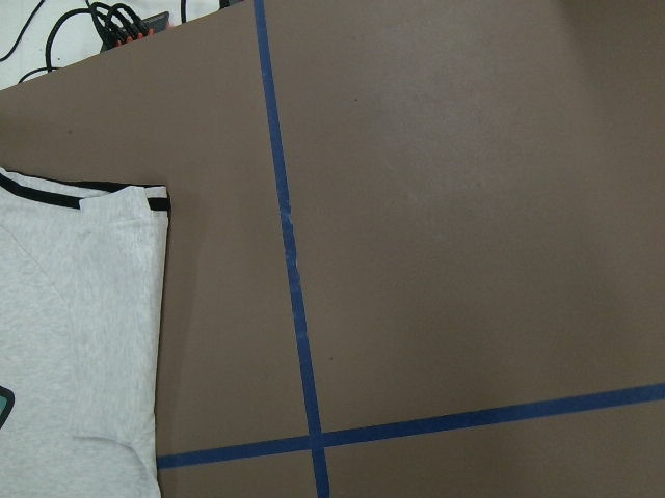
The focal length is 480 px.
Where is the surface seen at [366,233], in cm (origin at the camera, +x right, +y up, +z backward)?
(2.6, 1.1, -37.9)

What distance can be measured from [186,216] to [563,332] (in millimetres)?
317

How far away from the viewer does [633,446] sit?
303 millimetres

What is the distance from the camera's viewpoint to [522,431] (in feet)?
1.055

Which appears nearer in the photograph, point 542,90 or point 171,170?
point 542,90

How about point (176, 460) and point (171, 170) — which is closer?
point (176, 460)

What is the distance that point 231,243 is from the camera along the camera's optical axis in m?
0.409

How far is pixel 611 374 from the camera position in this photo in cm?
31.5

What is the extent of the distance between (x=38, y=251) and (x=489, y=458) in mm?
434

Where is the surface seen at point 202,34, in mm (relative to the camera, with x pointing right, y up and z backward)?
(-128, 207, -467)

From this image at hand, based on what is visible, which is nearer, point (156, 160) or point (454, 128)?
point (454, 128)

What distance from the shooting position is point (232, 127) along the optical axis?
1.426 feet

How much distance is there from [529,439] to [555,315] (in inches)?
3.33

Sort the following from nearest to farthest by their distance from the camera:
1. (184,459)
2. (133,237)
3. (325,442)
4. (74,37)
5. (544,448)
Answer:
(544,448)
(325,442)
(184,459)
(133,237)
(74,37)

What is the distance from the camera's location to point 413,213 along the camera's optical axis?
14.68 inches

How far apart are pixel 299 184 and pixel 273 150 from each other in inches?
1.61

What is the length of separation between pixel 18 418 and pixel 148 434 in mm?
139

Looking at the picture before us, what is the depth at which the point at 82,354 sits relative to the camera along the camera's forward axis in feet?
1.373

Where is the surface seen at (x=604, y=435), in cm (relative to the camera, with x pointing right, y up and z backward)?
(17.4, -12.1, -30.9)

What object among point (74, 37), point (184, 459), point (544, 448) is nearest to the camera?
point (544, 448)

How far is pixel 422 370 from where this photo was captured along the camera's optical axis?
1.135 feet

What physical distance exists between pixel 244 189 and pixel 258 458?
0.715 feet

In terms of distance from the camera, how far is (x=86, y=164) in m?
0.471
